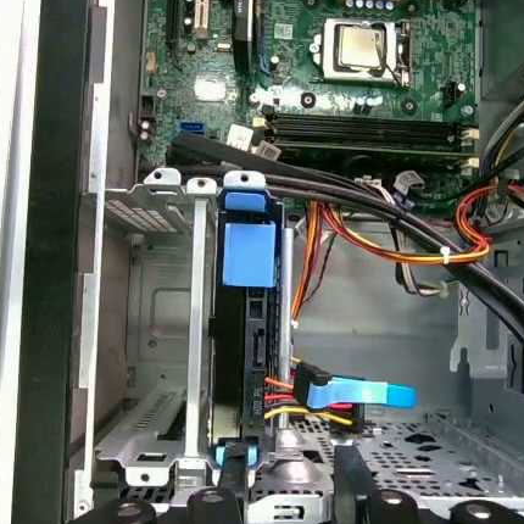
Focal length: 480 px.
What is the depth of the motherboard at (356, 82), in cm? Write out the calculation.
Real size ≈ 24.5 cm
Opposite edges: (143, 82), (475, 82)
Size in the image = 475 - 143 = 332 px
Depth = focal length * real size / size in the image = 480 * 24.5 / 332 = 35.4 cm
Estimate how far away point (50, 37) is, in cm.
18.4
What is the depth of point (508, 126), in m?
0.340
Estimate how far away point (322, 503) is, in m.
0.186
